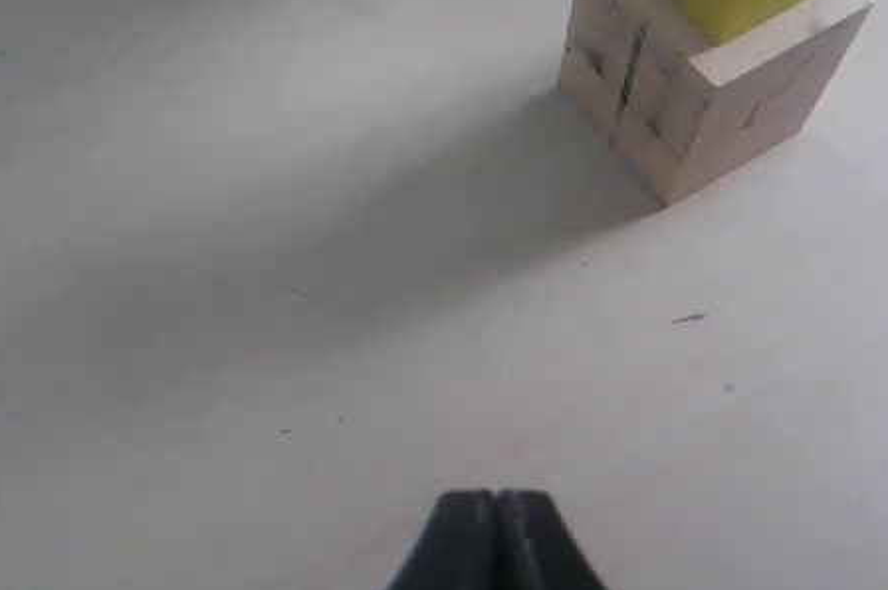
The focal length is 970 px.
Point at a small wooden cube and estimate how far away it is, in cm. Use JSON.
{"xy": [688, 105], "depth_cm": 36.6}
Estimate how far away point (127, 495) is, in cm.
34.6
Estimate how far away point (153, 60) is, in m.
0.432
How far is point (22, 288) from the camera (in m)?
0.379
